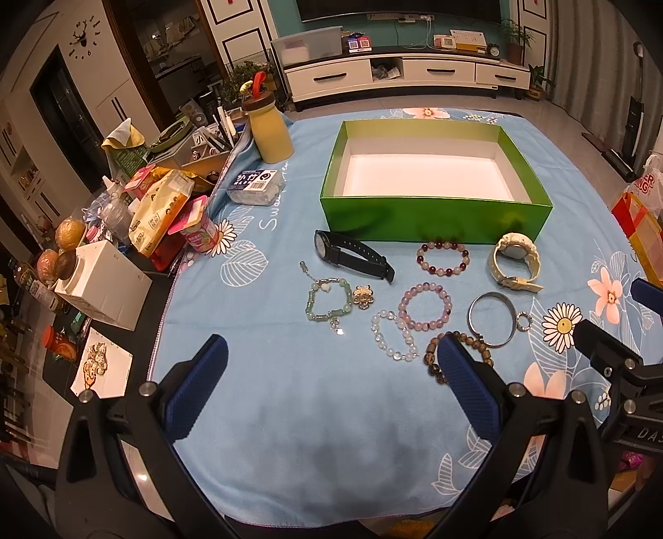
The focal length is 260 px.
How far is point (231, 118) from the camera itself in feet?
1.569

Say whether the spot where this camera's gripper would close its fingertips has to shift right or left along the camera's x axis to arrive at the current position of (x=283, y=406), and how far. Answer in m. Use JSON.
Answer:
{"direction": "left", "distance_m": 0.047}

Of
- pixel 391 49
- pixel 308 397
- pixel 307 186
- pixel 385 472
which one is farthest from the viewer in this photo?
pixel 391 49

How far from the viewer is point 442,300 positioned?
25.4cm

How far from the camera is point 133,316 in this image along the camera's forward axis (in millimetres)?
310

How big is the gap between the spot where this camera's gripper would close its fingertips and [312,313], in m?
0.144

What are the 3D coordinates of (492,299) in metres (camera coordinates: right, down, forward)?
(0.178, 0.041, 0.240)

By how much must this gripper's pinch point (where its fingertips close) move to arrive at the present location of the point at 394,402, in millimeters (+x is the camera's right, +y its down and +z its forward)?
(59, 95, 75)

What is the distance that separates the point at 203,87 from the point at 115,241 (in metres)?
3.636

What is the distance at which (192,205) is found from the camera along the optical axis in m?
0.342

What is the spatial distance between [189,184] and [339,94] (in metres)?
1.742

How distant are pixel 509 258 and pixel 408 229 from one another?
0.139m

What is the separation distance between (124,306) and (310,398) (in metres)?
0.315

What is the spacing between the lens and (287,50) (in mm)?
1288

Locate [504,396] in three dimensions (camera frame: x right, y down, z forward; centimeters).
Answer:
(5.7, 4.4, 6.0)

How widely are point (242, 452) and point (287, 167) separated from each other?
454 mm

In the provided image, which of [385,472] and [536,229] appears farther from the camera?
[536,229]

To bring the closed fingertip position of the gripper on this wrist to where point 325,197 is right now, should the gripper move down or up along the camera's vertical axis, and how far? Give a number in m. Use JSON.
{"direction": "up", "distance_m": 0.105}

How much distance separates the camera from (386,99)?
1612 millimetres

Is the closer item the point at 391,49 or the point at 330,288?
the point at 330,288

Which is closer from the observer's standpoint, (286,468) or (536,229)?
(286,468)

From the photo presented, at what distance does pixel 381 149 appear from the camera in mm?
412

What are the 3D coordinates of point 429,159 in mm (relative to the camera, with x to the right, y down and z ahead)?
(169, -177, 391)

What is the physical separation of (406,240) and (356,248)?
62 millimetres

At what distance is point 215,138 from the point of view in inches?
17.30

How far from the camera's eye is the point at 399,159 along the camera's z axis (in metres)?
0.403

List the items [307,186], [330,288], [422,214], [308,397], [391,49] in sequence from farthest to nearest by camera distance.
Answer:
[391,49] > [307,186] > [330,288] > [422,214] > [308,397]
